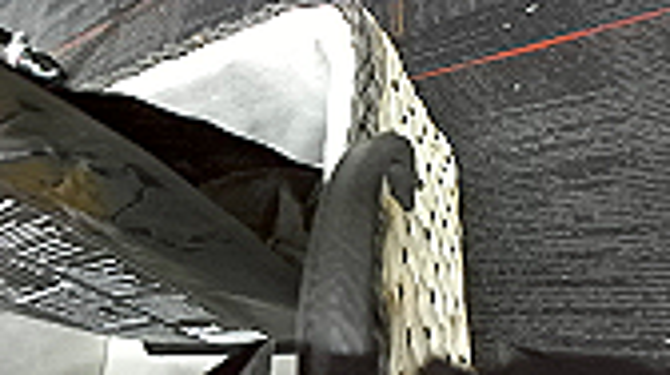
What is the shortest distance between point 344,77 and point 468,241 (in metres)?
0.173

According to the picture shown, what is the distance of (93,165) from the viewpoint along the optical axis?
4.31 inches

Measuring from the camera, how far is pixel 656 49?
0.230 m

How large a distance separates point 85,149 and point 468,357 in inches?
9.23

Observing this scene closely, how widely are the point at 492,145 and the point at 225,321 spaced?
225mm

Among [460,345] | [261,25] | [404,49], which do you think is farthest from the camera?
[404,49]

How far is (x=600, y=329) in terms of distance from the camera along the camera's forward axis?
0.674 feet

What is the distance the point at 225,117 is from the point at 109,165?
12.2cm

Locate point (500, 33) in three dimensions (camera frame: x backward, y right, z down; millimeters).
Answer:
(-283, 143, -128)

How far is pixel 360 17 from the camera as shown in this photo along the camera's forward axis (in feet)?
0.466

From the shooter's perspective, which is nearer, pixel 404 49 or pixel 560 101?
pixel 560 101

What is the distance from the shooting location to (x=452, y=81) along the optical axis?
29.2cm

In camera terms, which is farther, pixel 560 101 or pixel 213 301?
pixel 560 101

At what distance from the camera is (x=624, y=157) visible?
22.2 cm

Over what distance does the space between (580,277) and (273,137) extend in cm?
21.9

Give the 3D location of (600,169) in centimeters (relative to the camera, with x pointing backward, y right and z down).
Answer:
(-22.7, 18.0, -1.4)

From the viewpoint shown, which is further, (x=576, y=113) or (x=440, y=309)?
(x=576, y=113)

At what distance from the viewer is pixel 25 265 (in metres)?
0.181

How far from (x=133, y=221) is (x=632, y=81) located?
308 mm

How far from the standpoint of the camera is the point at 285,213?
20.7 cm

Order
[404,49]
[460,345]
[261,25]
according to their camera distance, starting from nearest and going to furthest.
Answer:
1. [261,25]
2. [460,345]
3. [404,49]

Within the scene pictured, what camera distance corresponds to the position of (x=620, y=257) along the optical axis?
0.210 meters

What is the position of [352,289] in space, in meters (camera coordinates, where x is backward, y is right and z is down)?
(-0.084, 0.007, 0.024)
